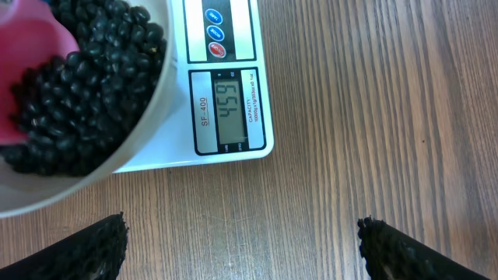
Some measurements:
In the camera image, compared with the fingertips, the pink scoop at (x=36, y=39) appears higher.
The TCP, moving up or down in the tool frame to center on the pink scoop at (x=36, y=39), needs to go 62 millimetres up.
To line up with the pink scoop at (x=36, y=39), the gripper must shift left.
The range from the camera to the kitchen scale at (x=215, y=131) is 199 millimetres.
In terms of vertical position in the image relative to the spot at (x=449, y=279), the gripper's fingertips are further up.
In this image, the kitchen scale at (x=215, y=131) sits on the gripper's left.
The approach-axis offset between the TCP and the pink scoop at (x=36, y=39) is 79 millimetres.
